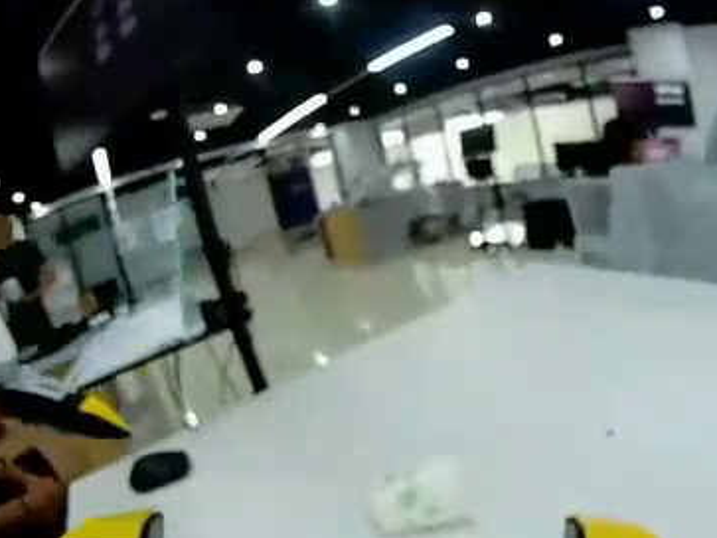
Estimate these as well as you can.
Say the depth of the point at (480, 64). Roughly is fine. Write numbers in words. One hundred ninety-eight inches.
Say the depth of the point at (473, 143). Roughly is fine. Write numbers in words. One hundred eighty inches.
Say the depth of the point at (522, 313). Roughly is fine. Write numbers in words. Thirty-one inches.
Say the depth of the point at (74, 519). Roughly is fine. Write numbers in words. Sixteen inches.
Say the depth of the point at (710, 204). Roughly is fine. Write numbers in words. Twenty-seven inches.
